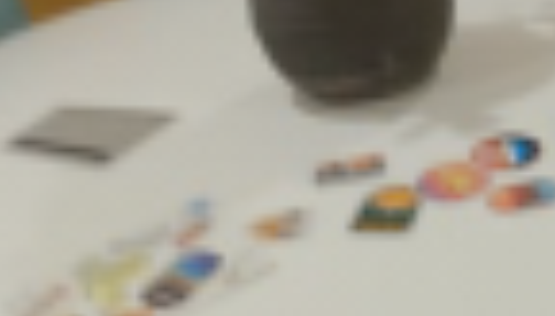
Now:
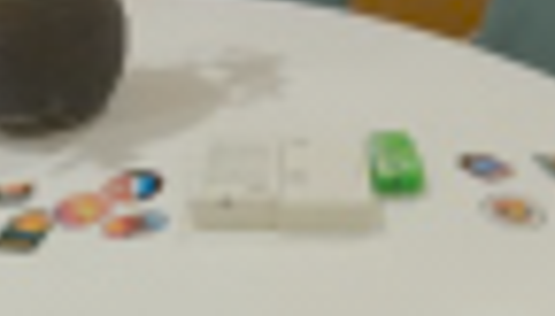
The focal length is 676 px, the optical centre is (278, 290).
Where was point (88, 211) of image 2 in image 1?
[462, 183]
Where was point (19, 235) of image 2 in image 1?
[382, 214]
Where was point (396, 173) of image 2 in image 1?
out of view
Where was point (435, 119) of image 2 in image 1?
out of view
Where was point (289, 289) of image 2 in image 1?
out of view
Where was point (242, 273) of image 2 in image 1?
out of view
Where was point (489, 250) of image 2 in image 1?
out of view
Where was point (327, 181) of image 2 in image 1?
out of view
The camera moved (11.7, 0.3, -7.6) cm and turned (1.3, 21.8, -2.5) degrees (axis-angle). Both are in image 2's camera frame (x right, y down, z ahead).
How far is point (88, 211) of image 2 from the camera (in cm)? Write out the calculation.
In image 1: (462, 183)
Lens distortion: too large to triangulate
Depth ≈ 58.6 cm
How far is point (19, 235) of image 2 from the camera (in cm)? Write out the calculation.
In image 1: (382, 214)
Lens distortion: too large to triangulate
Depth ≈ 56.1 cm
